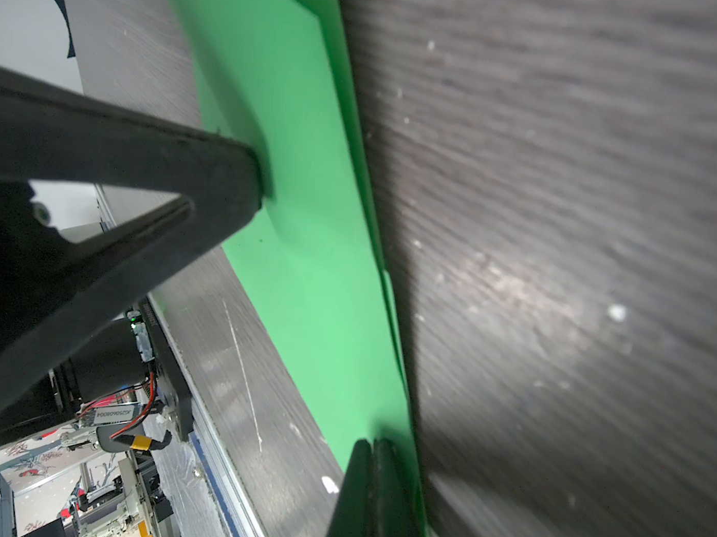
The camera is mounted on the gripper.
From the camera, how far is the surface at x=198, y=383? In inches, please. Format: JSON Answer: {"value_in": 11.0}
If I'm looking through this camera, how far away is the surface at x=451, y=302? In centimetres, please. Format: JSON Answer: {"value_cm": 6.7}
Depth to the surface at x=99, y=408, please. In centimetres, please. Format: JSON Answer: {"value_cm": 34.5}
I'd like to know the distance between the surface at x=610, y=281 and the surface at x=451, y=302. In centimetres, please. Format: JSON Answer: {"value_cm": 2.8}
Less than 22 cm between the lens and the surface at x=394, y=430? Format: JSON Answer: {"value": true}
